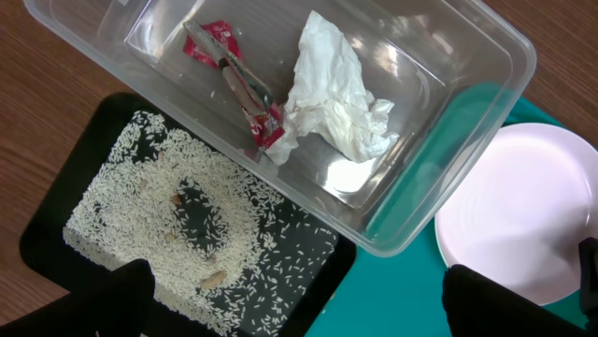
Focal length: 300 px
Find the gripper displacement, left-right and up-down in the camera view, that aligns it with the crumpled white paper napkin @ (336, 104). Round it.
Answer: right by 3 centimetres, then up by 1 centimetre
Check whether the end effector's approach axis comes within 2 centimetres of the red printed snack wrapper @ (265, 127).
Answer: no
Looking down the gripper's axis, how far ahead of the tips is the red printed snack wrapper @ (265, 127)? Round it.
Answer: 19 centimetres
Horizontal alignment with the shallow black rectangular tray @ (68, 188) requires moving which way, left or right?
Answer: left
I need the approach-axis distance from the fingertips to the shallow black rectangular tray @ (68, 188). Round it.
Answer: 19 centimetres
